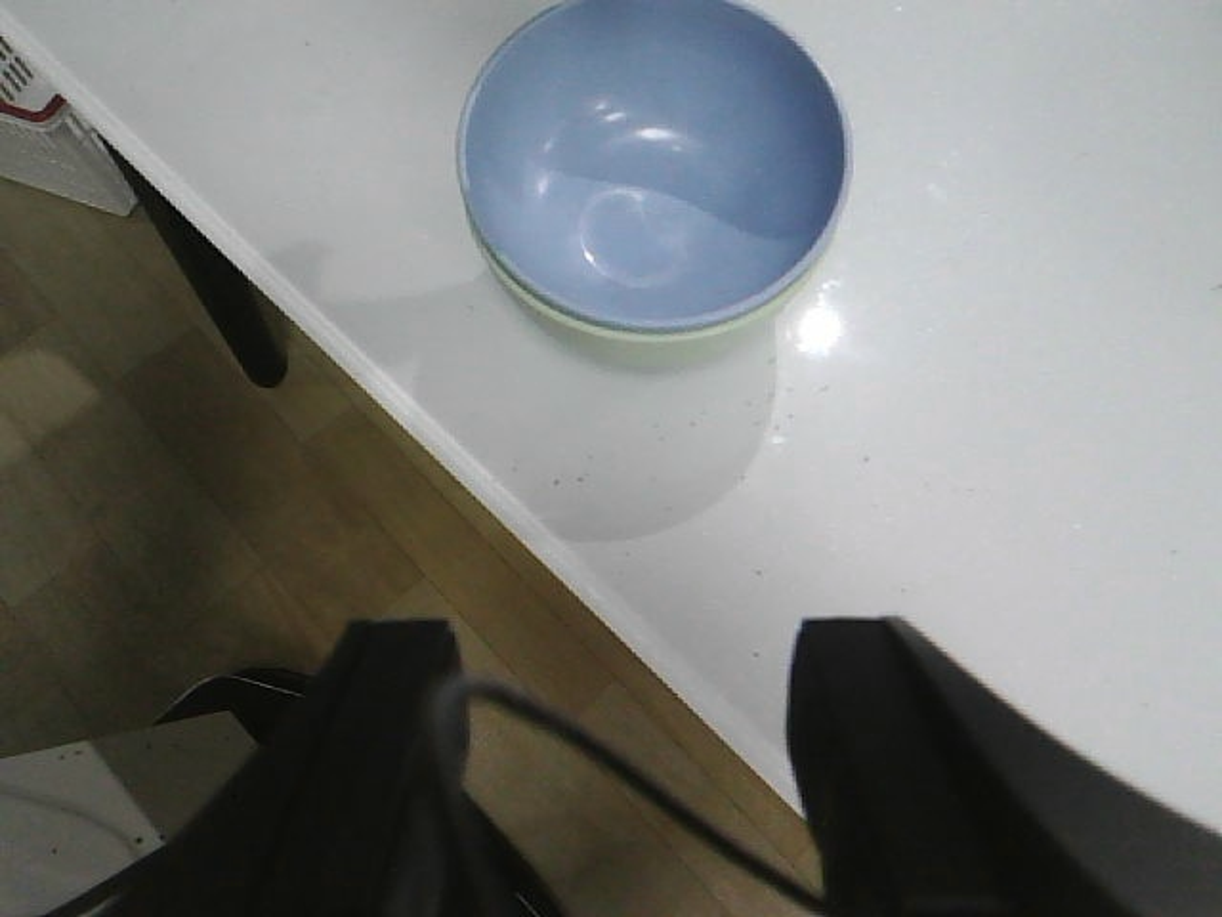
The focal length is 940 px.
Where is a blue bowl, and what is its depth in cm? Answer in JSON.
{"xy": [655, 157], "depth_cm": 37.8}
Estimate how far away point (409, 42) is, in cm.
44.2
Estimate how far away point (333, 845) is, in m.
0.08
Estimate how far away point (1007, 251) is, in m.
0.39
